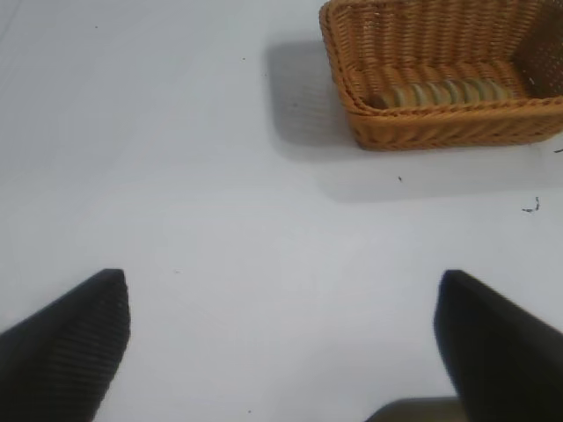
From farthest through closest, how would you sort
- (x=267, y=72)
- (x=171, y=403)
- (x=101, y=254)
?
(x=267, y=72)
(x=101, y=254)
(x=171, y=403)

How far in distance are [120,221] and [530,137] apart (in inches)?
15.03

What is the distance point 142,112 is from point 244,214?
6.45 inches

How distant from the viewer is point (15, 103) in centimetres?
46.1

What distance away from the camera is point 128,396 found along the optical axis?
306 millimetres

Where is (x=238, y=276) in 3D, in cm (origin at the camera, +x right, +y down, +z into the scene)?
(-3.8, 6.1, 35.9)

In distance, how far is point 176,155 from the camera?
0.430m

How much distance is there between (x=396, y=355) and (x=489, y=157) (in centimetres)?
22.1

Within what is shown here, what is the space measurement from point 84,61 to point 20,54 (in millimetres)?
71

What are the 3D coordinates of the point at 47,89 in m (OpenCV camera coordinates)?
(-0.248, -0.114, 0.475)

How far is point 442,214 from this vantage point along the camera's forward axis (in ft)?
1.308

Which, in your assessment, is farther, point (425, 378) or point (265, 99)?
point (265, 99)

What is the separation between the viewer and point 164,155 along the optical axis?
0.429 m

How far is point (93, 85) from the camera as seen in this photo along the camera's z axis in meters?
0.480

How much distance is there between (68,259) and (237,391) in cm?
17.3

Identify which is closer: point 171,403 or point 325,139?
point 171,403

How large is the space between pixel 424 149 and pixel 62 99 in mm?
367

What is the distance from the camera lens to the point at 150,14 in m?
0.552

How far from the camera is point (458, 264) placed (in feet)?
1.218

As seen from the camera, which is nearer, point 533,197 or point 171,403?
point 171,403

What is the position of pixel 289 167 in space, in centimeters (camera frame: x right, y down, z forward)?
(0.3, -3.0, 42.6)

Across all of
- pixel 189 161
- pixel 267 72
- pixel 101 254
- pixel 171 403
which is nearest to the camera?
pixel 171 403

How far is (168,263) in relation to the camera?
1.198 feet
